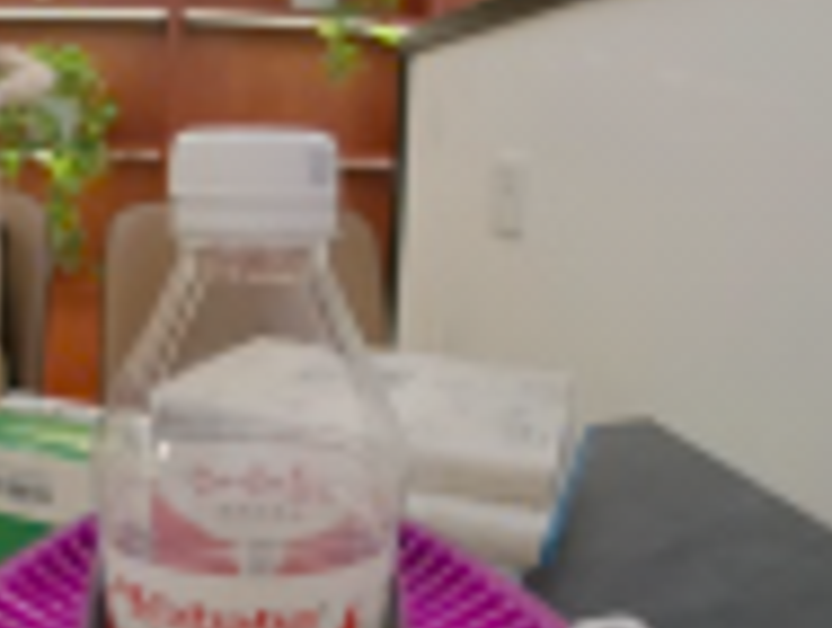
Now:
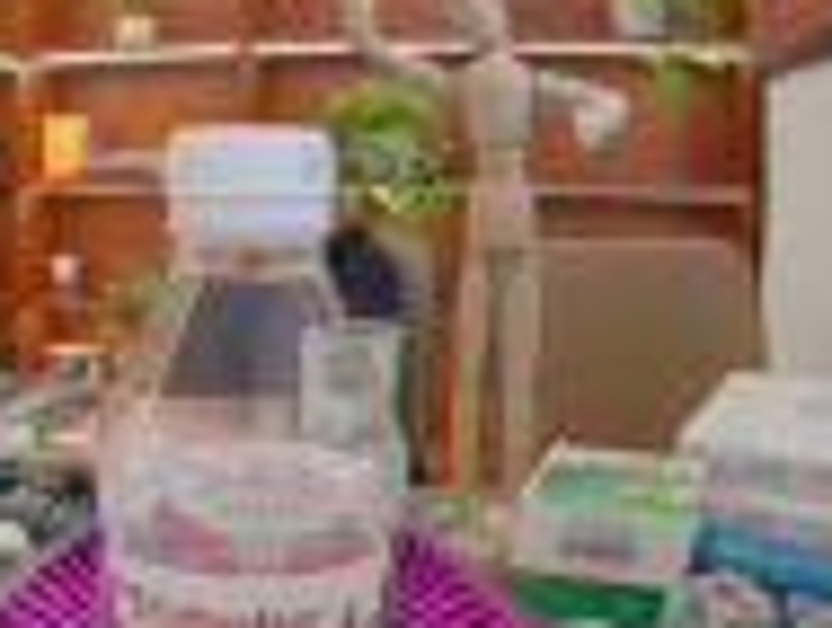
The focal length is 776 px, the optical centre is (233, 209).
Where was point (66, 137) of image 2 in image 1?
out of view
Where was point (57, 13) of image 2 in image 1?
out of view
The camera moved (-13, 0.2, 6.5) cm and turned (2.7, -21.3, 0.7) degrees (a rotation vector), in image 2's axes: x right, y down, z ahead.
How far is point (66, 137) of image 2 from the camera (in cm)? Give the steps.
In image 1: out of view, so can't triangulate
Estimated depth ≈ 253.5 cm
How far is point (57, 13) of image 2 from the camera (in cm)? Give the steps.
In image 1: out of view, so can't triangulate
Estimated depth ≈ 264.5 cm
